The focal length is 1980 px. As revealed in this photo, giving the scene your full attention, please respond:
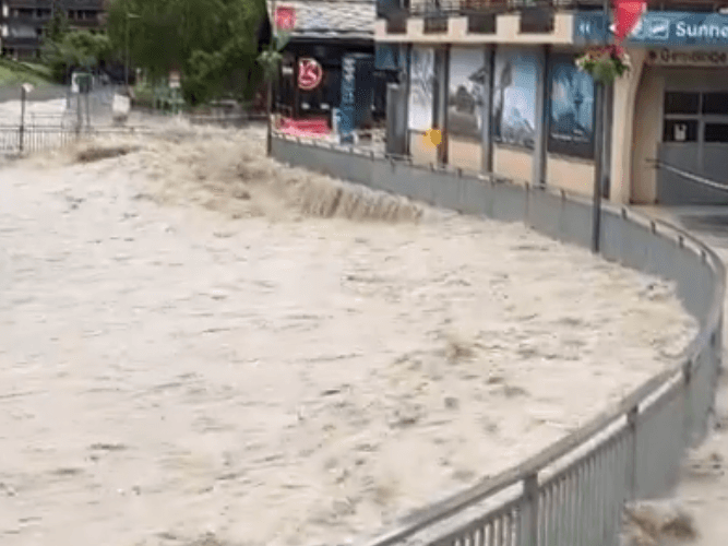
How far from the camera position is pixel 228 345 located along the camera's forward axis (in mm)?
24527

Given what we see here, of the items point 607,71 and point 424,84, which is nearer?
point 607,71

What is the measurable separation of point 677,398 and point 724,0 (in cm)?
3062

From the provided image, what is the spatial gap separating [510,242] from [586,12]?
10.7 metres

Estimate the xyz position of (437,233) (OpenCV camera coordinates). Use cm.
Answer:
(139, -76, 3754)

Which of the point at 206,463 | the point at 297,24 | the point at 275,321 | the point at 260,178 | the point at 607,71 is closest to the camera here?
the point at 206,463

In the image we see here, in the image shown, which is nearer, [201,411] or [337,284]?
[201,411]

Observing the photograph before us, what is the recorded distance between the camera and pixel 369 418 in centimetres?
1893

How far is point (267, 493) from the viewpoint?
1557cm

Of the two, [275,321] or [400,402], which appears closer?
[400,402]

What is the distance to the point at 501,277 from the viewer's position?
30305 millimetres

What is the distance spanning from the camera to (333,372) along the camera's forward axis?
22.1 metres

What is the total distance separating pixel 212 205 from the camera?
155 feet

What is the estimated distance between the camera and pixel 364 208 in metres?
44.1

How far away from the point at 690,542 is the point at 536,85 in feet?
121

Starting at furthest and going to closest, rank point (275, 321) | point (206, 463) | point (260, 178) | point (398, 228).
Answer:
point (260, 178) → point (398, 228) → point (275, 321) → point (206, 463)

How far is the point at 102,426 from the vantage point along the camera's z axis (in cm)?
1889

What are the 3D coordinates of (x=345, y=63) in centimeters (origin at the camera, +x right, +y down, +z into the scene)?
(-69, -780, 7370)

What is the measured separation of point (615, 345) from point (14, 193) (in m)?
31.2

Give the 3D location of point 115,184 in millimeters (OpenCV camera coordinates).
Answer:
(-6795, -2428, 53940)

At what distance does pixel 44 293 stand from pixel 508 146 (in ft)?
76.4

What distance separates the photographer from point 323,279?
32.4 meters

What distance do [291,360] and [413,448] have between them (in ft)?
20.2
